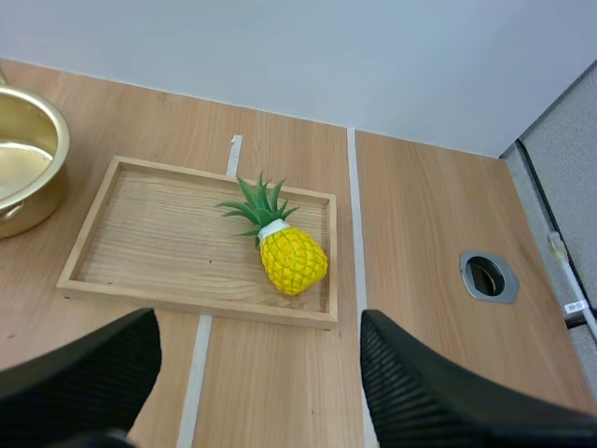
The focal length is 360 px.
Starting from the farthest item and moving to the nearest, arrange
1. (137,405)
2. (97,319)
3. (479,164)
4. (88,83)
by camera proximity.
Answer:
(479,164) > (88,83) > (97,319) > (137,405)

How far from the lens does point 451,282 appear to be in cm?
44.5

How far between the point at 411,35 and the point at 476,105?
153 millimetres

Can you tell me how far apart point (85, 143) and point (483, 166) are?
0.57 meters

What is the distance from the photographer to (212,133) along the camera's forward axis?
484mm

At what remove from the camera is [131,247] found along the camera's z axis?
36.8 centimetres

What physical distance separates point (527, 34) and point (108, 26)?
0.50m

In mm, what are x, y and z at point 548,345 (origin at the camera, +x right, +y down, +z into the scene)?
(298, 142, 429)

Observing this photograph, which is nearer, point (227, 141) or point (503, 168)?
point (227, 141)

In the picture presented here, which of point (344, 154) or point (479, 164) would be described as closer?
point (344, 154)

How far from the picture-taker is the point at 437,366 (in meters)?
0.08

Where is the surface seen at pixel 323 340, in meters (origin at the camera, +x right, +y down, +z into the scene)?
(0.023, 0.116, 0.371)

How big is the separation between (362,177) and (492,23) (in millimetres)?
233

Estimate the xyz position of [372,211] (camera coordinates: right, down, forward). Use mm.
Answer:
(94, -21, 475)

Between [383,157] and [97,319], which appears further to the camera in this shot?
[383,157]

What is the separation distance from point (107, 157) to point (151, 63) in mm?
141

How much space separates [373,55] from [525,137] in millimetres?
292

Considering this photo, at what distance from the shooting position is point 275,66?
18.38 inches

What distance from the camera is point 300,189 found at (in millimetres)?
438

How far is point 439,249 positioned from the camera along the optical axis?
0.47 metres

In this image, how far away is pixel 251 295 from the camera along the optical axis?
1.214 ft

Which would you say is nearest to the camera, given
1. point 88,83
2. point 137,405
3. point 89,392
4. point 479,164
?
point 89,392

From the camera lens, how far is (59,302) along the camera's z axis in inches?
13.11
